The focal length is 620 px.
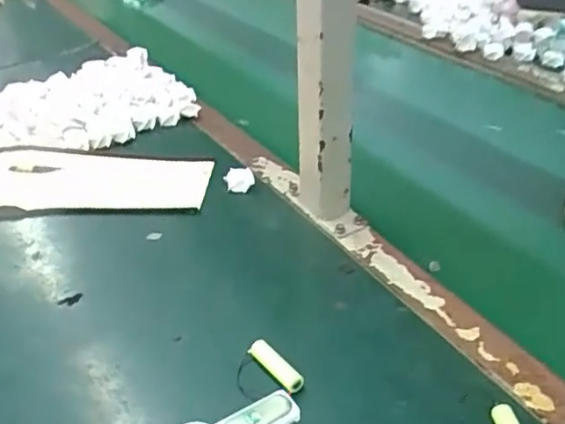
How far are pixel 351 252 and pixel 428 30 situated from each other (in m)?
0.561

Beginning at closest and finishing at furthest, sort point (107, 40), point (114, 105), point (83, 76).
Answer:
point (114, 105)
point (83, 76)
point (107, 40)

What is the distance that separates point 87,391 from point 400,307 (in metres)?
0.273

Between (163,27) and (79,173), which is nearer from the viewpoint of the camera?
(79,173)

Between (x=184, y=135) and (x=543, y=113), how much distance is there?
488 mm

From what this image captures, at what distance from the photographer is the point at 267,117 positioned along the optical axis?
45.58 inches

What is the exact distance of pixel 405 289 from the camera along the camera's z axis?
55.9 centimetres

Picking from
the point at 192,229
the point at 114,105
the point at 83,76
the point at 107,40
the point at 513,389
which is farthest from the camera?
the point at 107,40

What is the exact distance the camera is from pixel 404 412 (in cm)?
45.5

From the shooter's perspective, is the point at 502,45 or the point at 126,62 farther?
the point at 126,62

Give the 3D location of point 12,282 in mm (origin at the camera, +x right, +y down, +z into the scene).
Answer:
(-276, 72, 625)

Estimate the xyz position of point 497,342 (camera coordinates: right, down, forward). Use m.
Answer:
(0.172, 0.105, 0.499)

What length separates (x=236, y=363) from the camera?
0.498m

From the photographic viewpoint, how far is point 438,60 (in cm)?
102.9

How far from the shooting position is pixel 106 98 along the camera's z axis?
92.3cm

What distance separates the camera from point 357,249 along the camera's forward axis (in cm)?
61.1

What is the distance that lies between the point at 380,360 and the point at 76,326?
277 mm

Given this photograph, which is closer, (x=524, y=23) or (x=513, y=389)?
(x=513, y=389)

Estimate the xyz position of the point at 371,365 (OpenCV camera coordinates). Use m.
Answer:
(0.071, 0.122, 0.493)

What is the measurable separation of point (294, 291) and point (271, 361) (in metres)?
0.092

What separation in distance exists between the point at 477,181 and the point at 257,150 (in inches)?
10.94

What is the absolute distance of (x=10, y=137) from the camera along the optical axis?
33.80 inches

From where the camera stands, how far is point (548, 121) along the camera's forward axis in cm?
82.1
